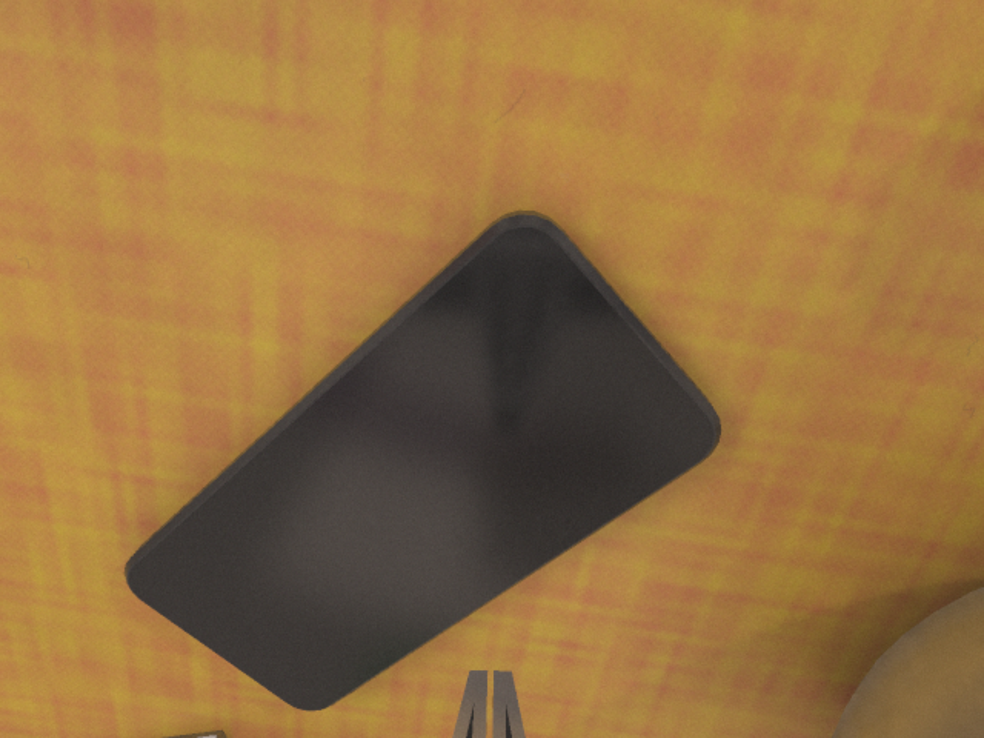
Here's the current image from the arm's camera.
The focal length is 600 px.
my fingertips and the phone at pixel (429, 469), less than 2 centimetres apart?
Nope.
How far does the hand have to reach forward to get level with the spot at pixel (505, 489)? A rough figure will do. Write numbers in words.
Four centimetres.
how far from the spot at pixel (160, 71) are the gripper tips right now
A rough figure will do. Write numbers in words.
Twelve centimetres.
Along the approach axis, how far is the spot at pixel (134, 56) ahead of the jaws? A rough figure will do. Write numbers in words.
Five centimetres.
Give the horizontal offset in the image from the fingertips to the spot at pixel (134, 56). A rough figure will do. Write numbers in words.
Seven centimetres left.
